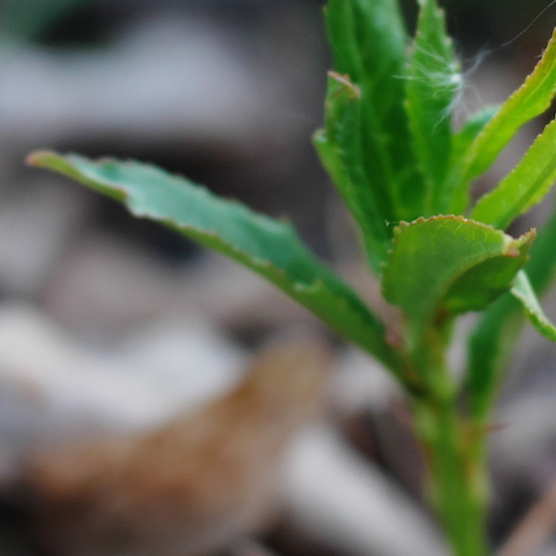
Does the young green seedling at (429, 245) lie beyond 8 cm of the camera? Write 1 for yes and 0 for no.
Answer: 1
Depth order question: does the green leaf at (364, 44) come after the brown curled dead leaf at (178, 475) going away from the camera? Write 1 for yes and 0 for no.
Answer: 0
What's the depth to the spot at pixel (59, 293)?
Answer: 22.5 cm.
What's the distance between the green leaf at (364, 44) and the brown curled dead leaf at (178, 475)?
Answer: 6.0 cm.
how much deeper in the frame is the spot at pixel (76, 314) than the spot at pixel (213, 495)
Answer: 5.2 cm.
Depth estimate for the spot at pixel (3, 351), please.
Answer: 18.6 cm.
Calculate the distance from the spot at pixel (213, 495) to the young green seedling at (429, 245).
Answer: 6.0 cm.
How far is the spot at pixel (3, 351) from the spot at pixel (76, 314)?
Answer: 3.6 cm.
